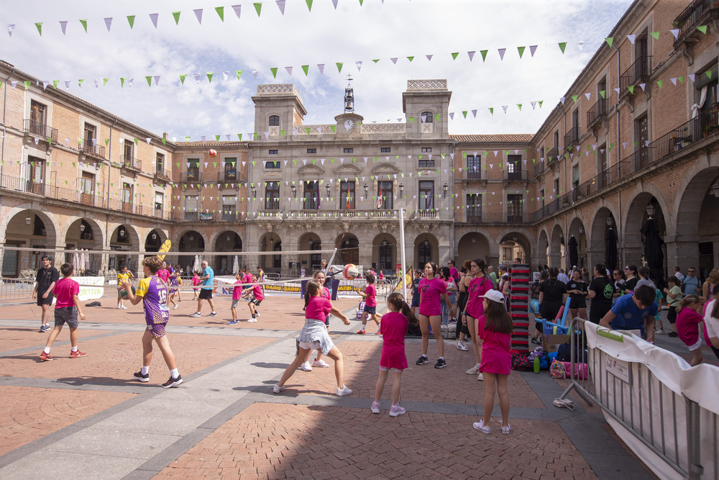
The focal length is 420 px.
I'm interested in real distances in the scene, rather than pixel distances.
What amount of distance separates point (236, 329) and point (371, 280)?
361 centimetres

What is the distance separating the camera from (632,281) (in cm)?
819

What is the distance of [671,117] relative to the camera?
1514 centimetres

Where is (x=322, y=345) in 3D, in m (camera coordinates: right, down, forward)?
(-0.46, 1.32, 5.31)

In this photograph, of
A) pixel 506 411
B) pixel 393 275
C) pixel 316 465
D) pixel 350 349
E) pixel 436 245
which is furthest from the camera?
pixel 436 245

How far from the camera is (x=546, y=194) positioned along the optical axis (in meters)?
30.4

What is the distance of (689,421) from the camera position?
9.27 feet

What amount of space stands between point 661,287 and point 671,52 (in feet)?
27.3

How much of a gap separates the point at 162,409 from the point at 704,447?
4874 mm

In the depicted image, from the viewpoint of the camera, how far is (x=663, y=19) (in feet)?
50.7

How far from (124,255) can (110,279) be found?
25.1 ft

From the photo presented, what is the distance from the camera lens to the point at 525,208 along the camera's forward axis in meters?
33.5

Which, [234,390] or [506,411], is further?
[234,390]

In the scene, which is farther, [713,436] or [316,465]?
[316,465]

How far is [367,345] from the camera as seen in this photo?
348 inches

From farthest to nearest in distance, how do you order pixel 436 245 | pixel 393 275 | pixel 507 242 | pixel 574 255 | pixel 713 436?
1. pixel 507 242
2. pixel 436 245
3. pixel 393 275
4. pixel 574 255
5. pixel 713 436

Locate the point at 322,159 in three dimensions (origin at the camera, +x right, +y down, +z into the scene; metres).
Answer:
(-2.95, -6.42, 33.75)

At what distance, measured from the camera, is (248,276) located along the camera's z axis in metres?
13.0

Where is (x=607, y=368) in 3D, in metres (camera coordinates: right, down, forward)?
(2.48, 1.28, 4.22)

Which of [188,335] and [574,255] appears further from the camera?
[574,255]

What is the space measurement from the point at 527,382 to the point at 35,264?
30.6 meters

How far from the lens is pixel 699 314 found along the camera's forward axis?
6.25 metres

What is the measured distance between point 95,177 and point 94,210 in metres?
2.70
